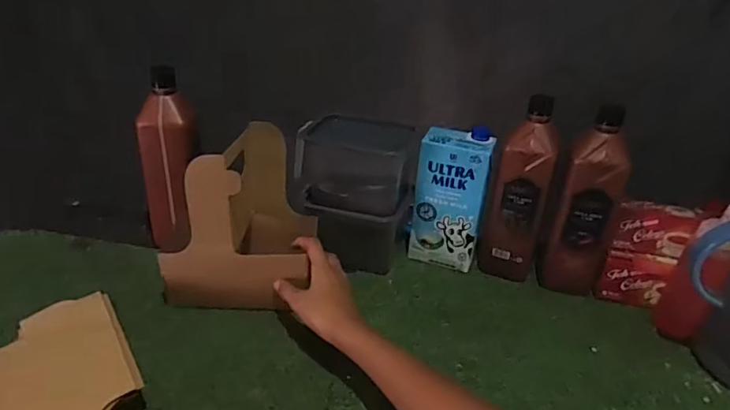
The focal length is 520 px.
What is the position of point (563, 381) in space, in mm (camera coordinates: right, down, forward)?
(223, 198, 578)

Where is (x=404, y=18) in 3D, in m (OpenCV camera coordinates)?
(0.129, -0.617, 1.704)

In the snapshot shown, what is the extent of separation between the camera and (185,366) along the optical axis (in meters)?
0.588

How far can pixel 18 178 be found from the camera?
5.962 feet

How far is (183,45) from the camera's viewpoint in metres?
2.015

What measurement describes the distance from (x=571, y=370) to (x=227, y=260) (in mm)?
423

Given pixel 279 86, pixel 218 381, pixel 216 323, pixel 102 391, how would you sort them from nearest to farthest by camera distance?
pixel 102 391
pixel 218 381
pixel 216 323
pixel 279 86

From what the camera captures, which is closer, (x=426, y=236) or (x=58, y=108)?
(x=426, y=236)

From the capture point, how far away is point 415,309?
2.244ft

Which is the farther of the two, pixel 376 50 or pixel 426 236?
pixel 376 50

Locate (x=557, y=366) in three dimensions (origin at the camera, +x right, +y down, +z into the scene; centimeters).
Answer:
(22.5, 18.8, 60.1)

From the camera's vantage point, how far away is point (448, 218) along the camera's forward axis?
731 mm

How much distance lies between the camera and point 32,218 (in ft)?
6.094

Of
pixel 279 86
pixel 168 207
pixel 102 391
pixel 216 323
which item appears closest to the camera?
pixel 102 391

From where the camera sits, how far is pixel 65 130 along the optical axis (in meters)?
1.923

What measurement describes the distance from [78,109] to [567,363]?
6.405ft

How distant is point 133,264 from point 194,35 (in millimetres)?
1455

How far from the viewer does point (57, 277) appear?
68.4 cm

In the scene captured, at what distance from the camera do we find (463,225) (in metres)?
0.732

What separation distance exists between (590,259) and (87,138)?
74.90 inches

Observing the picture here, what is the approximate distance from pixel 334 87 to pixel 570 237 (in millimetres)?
1345

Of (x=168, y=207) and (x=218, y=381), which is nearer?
(x=218, y=381)

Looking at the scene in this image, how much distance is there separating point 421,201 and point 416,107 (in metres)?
1.118
